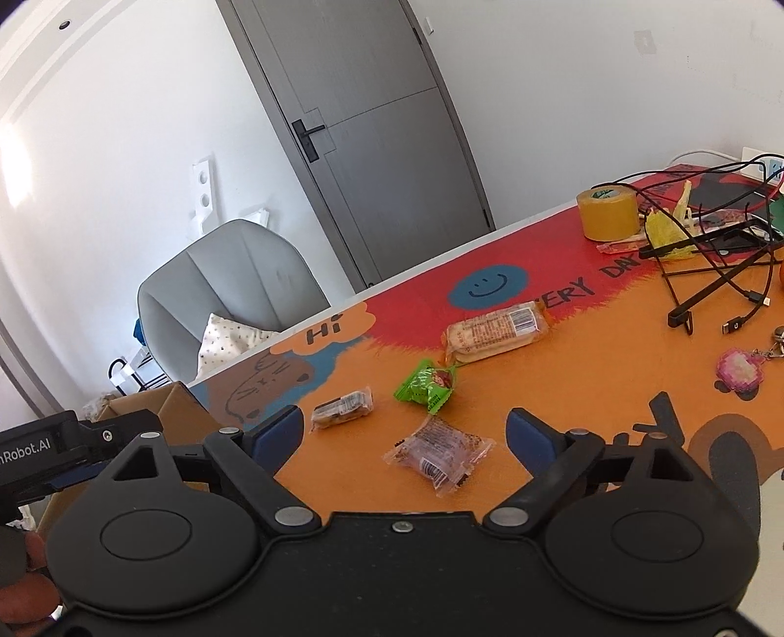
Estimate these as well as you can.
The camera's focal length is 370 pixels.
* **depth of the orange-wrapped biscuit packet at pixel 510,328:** 29.8 cm.
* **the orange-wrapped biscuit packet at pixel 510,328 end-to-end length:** 9.4 cm.
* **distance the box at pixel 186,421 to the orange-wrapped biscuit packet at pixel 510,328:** 29.0 cm.
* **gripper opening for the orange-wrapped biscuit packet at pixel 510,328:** 3.7 cm.
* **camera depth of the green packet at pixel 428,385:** 27.4 cm.
